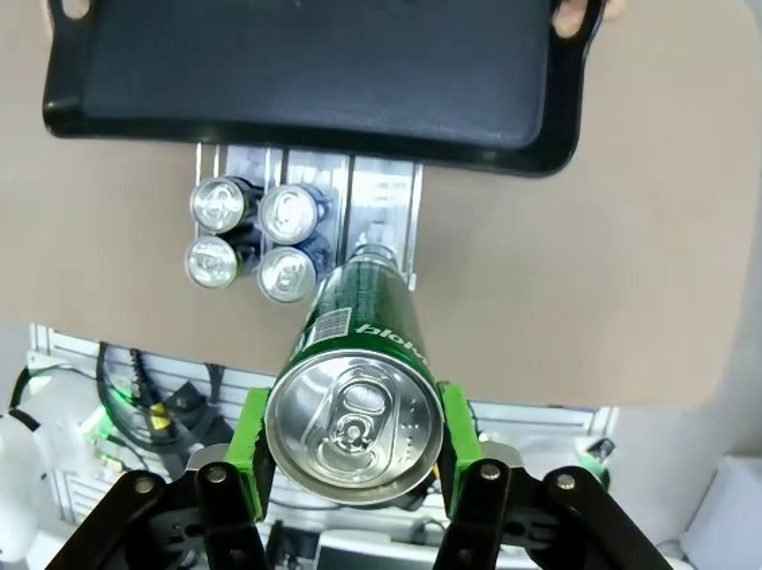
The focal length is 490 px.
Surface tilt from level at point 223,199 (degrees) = 5°
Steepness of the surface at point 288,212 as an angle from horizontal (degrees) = 6°
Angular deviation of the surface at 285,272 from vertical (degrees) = 86°
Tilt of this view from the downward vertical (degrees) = 12°
